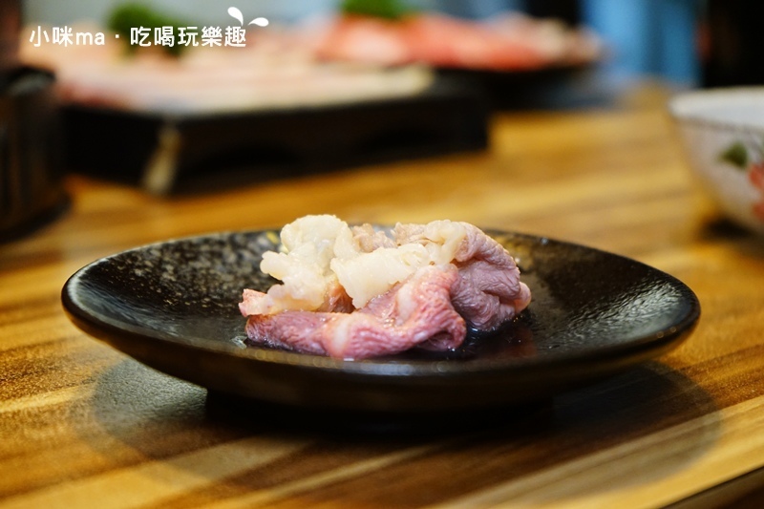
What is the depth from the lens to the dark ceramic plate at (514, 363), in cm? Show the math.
Edge pixels: (64, 312), (701, 312)
Physical span parallel to the image plane: about 17.2 cm
Span in pixels = 701 - 64 = 637 px
Focal length: about 1490 px
Distance = focal length * physical span / span in pixels = 1490 * 17.2 / 637 = 40.2 cm
